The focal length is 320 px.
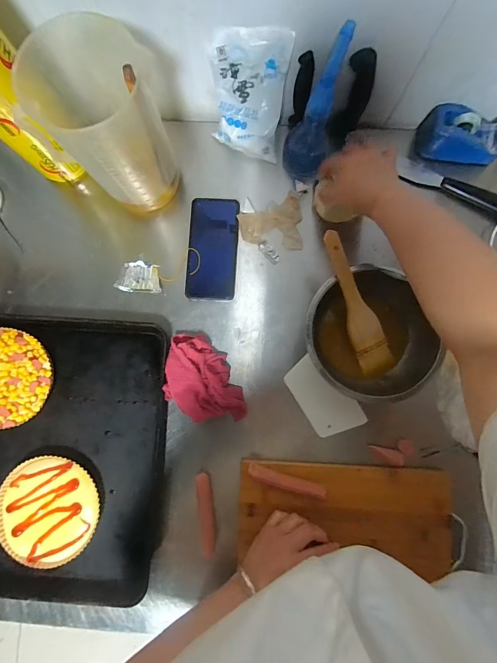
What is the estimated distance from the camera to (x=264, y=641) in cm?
23.8

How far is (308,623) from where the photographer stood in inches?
9.36

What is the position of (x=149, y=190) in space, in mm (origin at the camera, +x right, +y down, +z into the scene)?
(-145, -206, 470)

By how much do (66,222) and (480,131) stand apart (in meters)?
0.786

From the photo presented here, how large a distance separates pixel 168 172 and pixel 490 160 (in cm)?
48.7

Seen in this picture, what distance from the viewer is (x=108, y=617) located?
46.1 cm

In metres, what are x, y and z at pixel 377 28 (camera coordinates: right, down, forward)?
(0.168, -0.397, 0.421)

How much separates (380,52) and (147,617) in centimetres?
84.9

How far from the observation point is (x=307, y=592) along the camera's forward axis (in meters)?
0.265

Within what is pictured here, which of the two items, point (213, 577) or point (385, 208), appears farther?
point (213, 577)

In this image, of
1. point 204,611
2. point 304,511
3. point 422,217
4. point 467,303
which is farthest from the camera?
point 304,511

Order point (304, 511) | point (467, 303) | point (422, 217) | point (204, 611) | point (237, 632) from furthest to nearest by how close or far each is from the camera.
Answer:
point (304, 511) > point (204, 611) > point (422, 217) > point (467, 303) > point (237, 632)

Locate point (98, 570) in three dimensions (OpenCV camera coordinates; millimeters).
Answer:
(-218, 347, 467)

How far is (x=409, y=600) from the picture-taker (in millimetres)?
215

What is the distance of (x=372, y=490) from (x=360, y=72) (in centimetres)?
56.1

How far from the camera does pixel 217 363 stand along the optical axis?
488mm

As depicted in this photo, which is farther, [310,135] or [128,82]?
[310,135]

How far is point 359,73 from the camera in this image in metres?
0.418

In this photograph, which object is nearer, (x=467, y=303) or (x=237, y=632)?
(x=237, y=632)

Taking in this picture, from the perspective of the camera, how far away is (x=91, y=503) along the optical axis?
18.15 inches

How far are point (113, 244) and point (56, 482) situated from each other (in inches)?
19.67

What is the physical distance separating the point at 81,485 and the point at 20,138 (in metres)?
0.484

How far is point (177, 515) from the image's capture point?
492 millimetres
